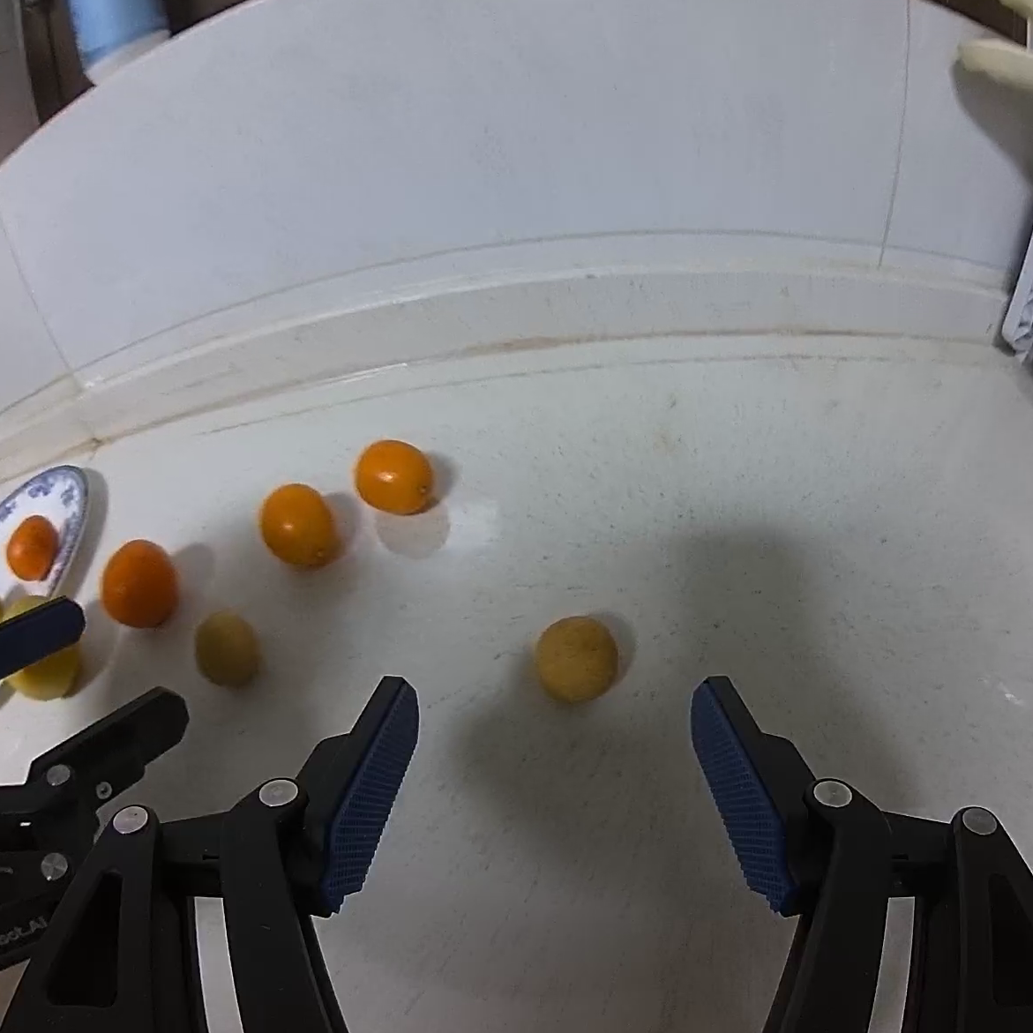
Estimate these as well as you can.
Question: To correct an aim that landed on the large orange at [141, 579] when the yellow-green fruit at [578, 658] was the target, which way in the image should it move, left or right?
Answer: Right

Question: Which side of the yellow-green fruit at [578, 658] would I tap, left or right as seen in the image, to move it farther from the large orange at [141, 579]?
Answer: Left

